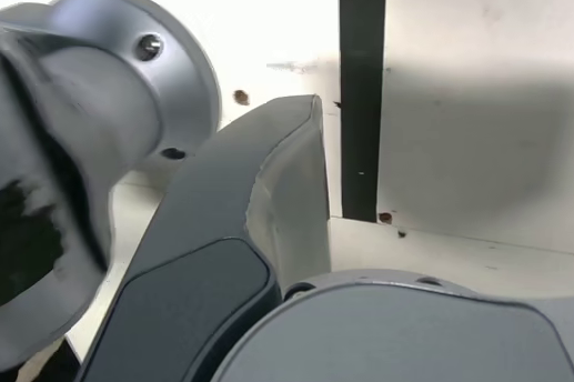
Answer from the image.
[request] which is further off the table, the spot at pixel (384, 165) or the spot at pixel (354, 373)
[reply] The spot at pixel (354, 373).
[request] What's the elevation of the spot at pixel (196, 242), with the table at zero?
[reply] 13.8 centimetres.
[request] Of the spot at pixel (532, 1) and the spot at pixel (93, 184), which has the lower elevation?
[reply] The spot at pixel (532, 1).
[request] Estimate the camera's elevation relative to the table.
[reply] 18.4 centimetres.
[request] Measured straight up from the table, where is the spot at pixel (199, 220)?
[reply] 13.3 centimetres.
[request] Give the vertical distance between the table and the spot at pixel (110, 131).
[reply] 5.6 centimetres.
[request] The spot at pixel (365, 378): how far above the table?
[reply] 15.6 centimetres.
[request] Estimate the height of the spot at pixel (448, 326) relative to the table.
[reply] 14.8 centimetres.
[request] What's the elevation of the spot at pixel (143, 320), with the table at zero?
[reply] 15.3 centimetres.
